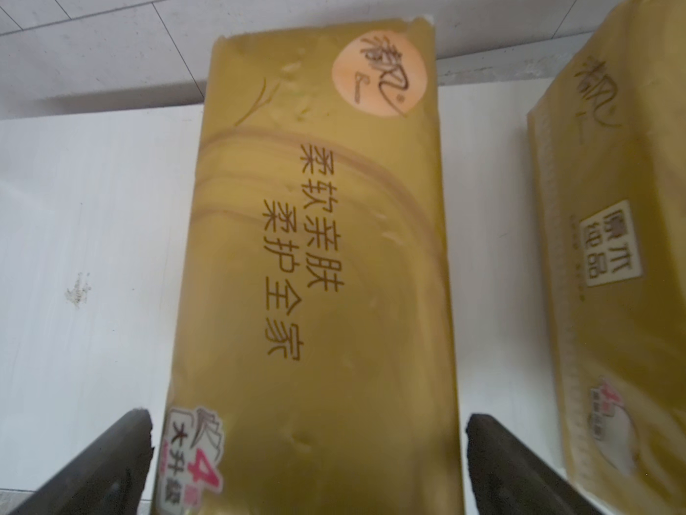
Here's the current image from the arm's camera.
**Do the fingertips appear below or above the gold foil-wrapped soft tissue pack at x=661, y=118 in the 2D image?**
below

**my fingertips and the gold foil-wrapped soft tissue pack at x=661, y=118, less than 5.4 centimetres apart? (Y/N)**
N

